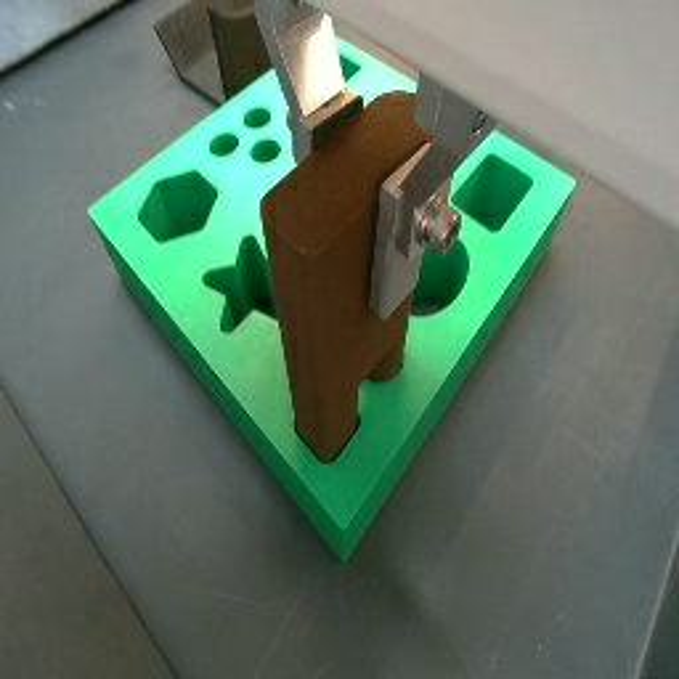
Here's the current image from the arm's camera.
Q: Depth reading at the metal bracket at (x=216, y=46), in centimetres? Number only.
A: 35.3
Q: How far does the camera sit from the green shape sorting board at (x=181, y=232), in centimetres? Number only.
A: 31.5
